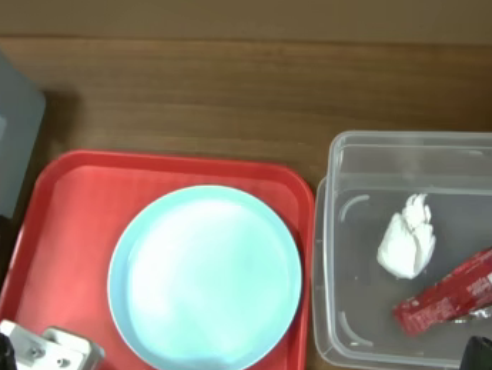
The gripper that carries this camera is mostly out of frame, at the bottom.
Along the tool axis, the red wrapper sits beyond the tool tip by 26.8cm.
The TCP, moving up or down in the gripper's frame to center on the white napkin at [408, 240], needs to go 14.5cm down.
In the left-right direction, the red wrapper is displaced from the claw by 20.5cm right.
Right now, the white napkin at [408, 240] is 35.6cm from the gripper tips.
